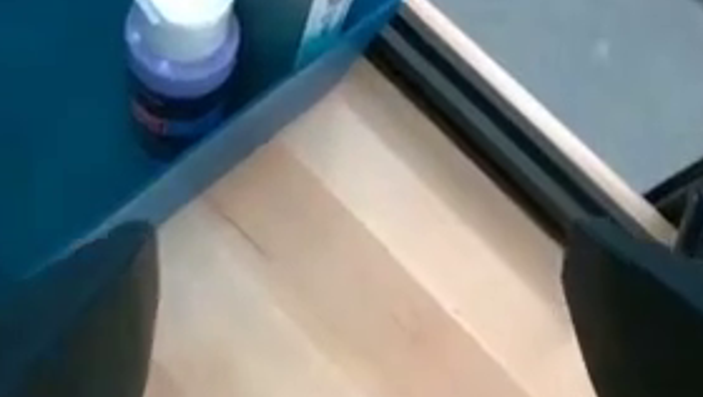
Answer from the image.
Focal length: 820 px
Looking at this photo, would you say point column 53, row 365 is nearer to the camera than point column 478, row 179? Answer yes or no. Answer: Yes
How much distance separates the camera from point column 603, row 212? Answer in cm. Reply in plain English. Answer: The depth at point column 603, row 212 is 31.2 cm.
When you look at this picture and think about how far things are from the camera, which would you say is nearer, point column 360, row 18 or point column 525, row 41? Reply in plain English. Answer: Between point column 360, row 18 and point column 525, row 41, the one more in the foreground is point column 360, row 18.
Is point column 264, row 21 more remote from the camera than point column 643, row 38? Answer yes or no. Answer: No
